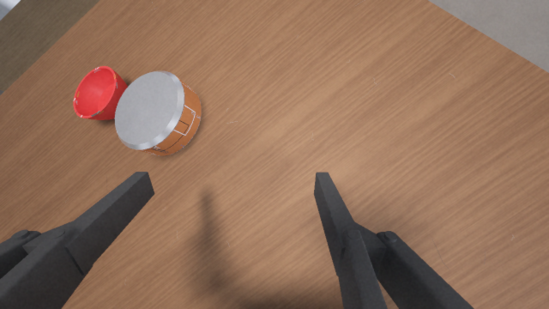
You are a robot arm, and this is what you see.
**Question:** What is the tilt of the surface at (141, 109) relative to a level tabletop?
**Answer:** 0°.

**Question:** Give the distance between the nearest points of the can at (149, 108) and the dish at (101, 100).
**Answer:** 3 centimeters.

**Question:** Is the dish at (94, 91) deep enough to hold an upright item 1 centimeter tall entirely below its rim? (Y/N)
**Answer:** Y.

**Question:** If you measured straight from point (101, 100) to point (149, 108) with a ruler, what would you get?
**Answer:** 13 centimeters.

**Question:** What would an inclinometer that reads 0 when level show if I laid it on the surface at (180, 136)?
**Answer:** 90°.

